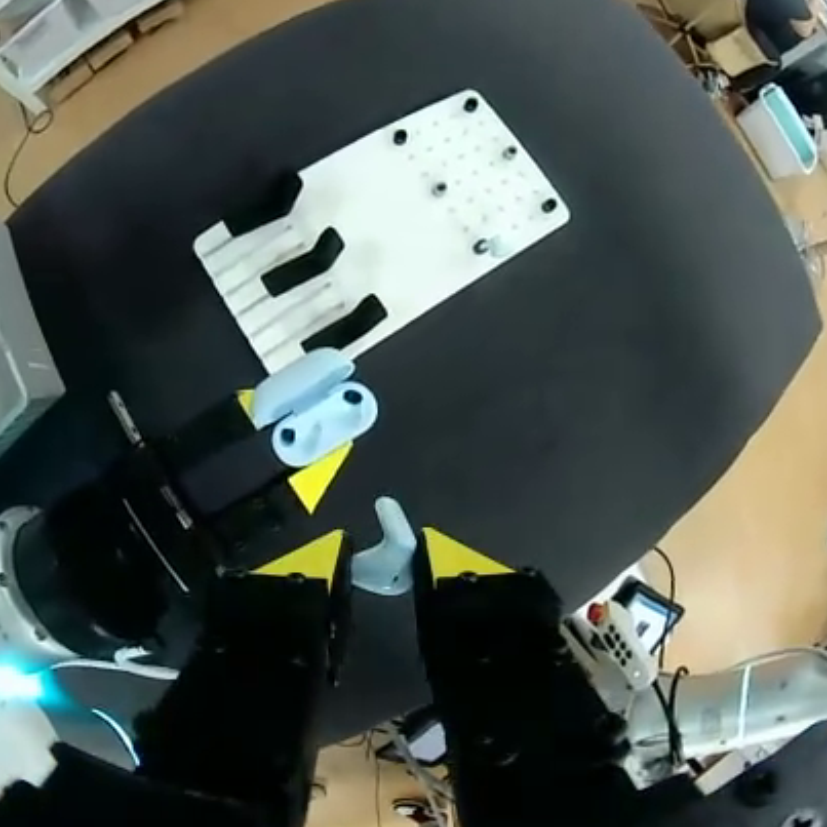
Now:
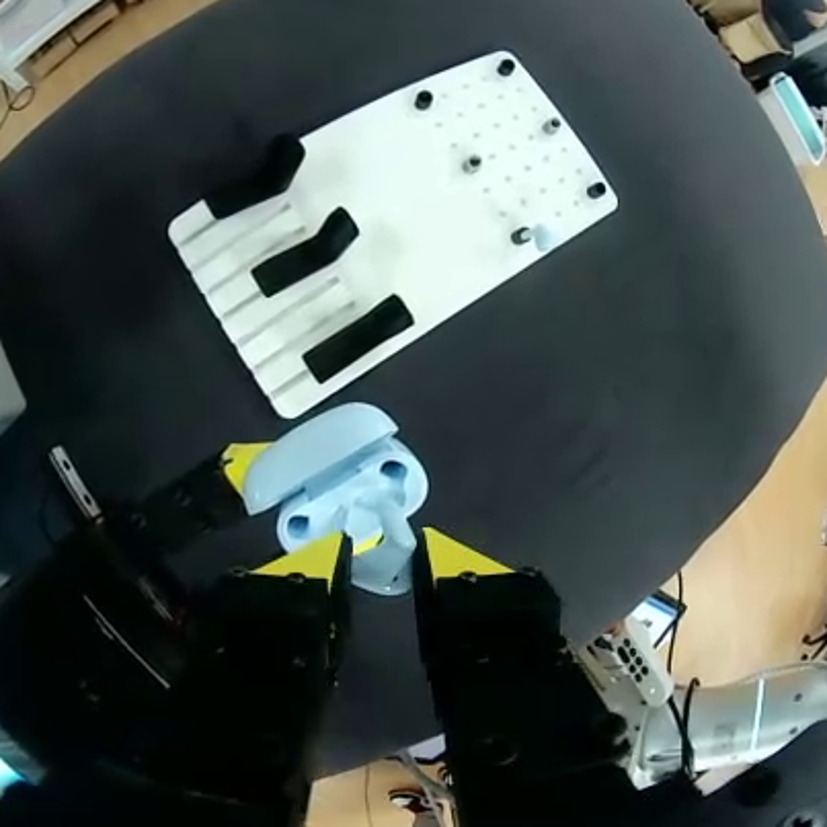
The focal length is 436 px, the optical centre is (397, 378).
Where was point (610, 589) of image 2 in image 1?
[583, 569]
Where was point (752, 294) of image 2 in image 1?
[709, 292]
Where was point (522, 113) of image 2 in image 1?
[483, 144]
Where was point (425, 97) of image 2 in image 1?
[401, 134]
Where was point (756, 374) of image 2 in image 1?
[717, 366]
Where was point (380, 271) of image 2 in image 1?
[364, 277]
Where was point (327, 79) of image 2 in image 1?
[321, 120]
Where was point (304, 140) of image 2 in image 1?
[302, 173]
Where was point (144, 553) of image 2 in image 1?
[172, 465]
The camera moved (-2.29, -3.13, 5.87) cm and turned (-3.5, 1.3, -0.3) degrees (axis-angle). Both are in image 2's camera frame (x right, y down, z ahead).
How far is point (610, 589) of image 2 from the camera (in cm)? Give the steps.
Same point in image 1: (583, 569)
Lens distortion: too large to triangulate
Estimated depth ~ 32.2 cm
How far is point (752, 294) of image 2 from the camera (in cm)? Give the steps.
Same point in image 1: (709, 292)
Lens distortion: too large to triangulate
Estimated depth ~ 32.3 cm
